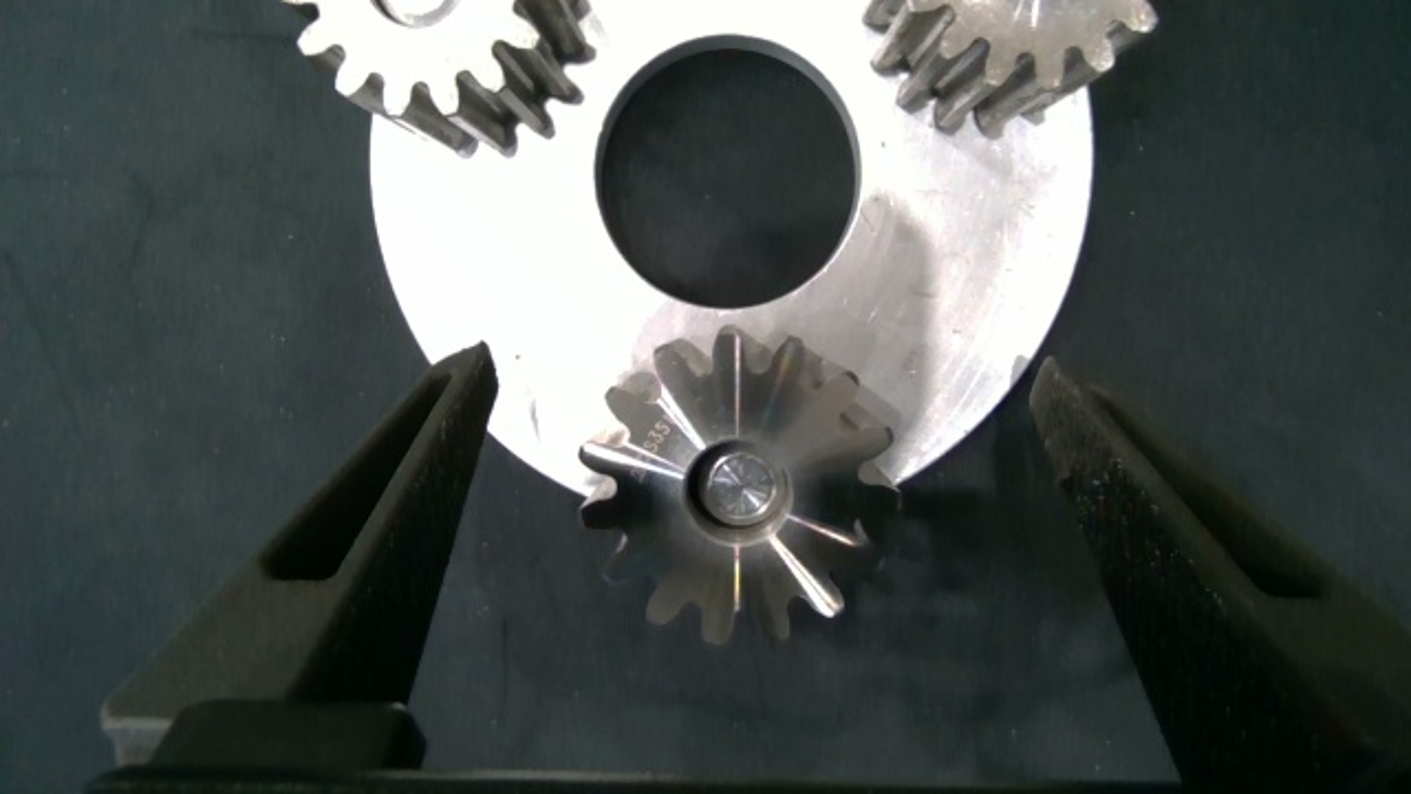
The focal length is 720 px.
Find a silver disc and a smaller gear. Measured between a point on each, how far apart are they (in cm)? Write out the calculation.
Silver disc: at (922, 309), depth ≈ 13.6 cm
Smaller gear: at (741, 495), depth ≈ 10.7 cm
Gap across the image ≈ 4.7 cm
Depth gap = 13.6 - 10.7 = 2.9 cm
Distance = √(gap across the image² + depth gap²) = √(4.7² + 2.9²) = 5.5 cm
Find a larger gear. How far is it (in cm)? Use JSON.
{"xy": [448, 65], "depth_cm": 11.0}
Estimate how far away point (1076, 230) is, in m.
0.134
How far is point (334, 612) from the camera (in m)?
0.073
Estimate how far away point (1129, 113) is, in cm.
14.0
